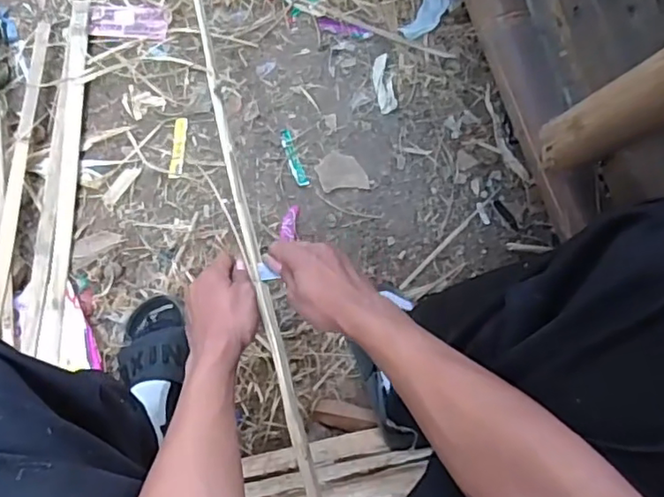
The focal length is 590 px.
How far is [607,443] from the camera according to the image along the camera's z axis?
36.9cm

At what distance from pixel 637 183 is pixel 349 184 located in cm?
38.0

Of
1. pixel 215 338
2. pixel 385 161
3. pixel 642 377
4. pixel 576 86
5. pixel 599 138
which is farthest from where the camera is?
pixel 385 161

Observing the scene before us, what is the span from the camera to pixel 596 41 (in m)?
0.66

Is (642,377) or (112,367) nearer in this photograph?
(642,377)

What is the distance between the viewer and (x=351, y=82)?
0.90m

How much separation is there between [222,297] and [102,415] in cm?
16.9

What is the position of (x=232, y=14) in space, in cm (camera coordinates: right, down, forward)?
(-15.3, -35.9, 88.5)

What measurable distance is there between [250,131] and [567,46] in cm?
43.8

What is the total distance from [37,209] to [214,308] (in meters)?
0.45

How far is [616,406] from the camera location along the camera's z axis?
0.37 meters

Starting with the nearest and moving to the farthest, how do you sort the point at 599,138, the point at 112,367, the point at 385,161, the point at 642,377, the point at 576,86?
the point at 642,377 < the point at 599,138 < the point at 576,86 < the point at 112,367 < the point at 385,161

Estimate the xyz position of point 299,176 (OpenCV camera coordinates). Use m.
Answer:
(-0.049, -0.109, 0.879)

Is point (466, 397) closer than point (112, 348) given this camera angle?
Yes

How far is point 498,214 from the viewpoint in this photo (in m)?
0.89

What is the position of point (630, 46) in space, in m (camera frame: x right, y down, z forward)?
(0.322, -0.220, 0.664)

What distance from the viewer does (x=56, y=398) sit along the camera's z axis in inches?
14.42

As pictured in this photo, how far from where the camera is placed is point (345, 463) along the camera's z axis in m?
0.68

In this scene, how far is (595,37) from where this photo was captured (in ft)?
2.18

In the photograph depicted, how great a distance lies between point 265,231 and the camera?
858 millimetres

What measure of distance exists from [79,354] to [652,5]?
821 millimetres

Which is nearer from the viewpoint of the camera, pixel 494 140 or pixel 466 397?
pixel 466 397

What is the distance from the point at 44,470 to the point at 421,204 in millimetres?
666
